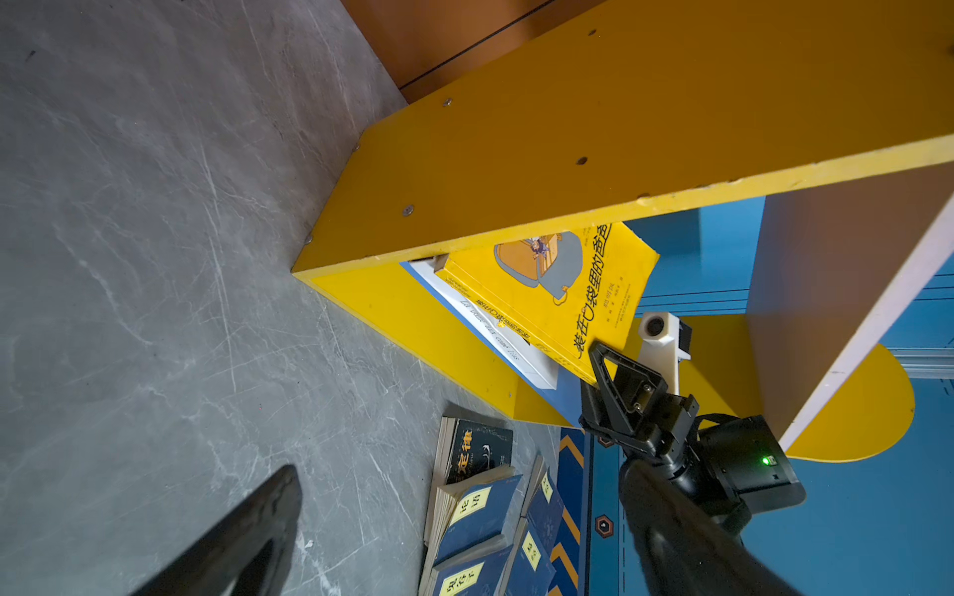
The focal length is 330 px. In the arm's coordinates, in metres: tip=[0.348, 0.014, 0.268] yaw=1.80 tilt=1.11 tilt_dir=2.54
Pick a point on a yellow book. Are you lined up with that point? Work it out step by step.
Yellow book: pixel (561, 286)
Spot straight below the gripper: (154, 411)
Error right in the image ≈ 0.199 m
Error up in the image ≈ 0.089 m
Image right, in the arm's axes = (cos(yaw), sin(yaw)) = (cos(1.80), sin(1.80)) = (-0.227, 0.974)
Image up, in the arm's axes = (-sin(yaw), cos(yaw)) = (-0.974, -0.227)
Move = error right × image right + error up × image up = 0.199 × (-0.227, 0.974) + 0.089 × (-0.974, -0.227) = (-0.132, 0.174) m
Target = tip + move = (0.348, 0.014) + (-0.132, 0.174) = (0.216, 0.188) m
Length of the move = √((-0.132)² + 0.174²) = 0.218 m
Lined up (within 0.02 m)? 0.218 ≥ 0.02, so no
